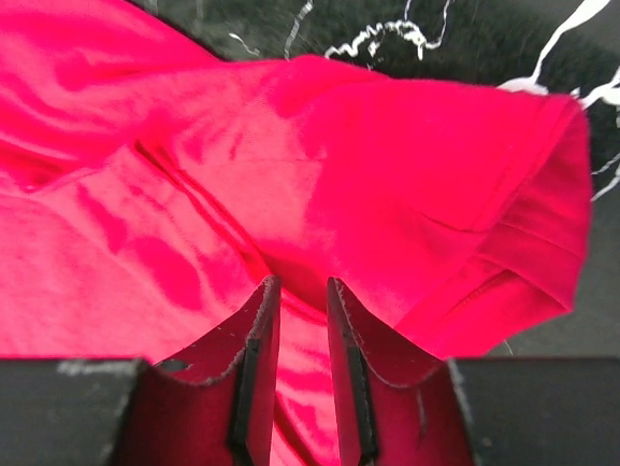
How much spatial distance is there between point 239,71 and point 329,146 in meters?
0.048

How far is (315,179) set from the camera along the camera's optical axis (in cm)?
15.8

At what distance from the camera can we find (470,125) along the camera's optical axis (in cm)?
12.6

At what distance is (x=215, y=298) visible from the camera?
0.636 ft

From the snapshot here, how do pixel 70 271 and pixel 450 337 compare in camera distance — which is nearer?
pixel 450 337

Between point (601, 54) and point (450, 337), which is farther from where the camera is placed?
point (450, 337)

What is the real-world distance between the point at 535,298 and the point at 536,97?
83 millimetres

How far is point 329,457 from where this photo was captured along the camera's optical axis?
0.725ft

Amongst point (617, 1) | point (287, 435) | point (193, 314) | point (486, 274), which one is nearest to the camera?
point (617, 1)

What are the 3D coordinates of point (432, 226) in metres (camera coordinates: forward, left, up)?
(0.144, -0.042, 0.002)

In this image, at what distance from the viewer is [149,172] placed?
18.2cm

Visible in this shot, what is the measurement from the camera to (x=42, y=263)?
23.7 cm

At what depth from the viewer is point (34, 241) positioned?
0.233m

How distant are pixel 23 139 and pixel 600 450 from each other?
0.243m

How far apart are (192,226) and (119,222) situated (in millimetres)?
37

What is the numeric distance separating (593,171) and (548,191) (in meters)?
0.023

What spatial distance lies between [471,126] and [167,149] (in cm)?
12.2

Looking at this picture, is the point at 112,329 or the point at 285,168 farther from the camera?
the point at 112,329

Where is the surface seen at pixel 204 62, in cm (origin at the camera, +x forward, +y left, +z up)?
(17.0, 4.3, 6.9)

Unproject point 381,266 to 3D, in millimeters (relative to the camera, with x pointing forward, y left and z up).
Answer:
(160, -27, -13)

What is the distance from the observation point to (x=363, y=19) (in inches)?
6.18

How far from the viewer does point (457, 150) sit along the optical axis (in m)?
0.129

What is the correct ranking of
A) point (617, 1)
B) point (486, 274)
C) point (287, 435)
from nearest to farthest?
point (617, 1) < point (486, 274) < point (287, 435)
